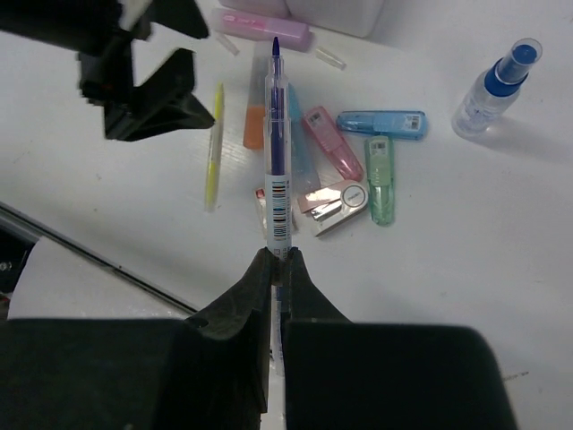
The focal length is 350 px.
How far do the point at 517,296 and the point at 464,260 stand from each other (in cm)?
5.4

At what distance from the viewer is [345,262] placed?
0.348 metres

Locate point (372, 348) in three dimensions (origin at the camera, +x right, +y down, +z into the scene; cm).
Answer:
(0.7, 1.3, 3.2)

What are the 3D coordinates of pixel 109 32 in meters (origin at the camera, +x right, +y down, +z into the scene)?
(-0.102, -0.099, 0.191)

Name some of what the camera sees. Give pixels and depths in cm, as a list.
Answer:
- purple pen [277,134]: 12.7 cm

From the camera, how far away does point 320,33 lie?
37.1cm

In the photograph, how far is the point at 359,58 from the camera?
0.360m

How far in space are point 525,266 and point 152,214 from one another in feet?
1.258

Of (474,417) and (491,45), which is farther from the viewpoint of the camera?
(491,45)

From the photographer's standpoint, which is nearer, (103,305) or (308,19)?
(308,19)

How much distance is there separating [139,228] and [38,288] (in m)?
0.151

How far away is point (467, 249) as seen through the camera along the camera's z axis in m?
0.323

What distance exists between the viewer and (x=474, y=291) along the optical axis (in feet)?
1.046

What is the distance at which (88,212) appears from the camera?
0.423 metres

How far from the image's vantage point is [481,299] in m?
0.317

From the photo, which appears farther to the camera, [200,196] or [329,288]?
[200,196]

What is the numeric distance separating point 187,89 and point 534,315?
1.097 ft

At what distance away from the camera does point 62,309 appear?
412 millimetres
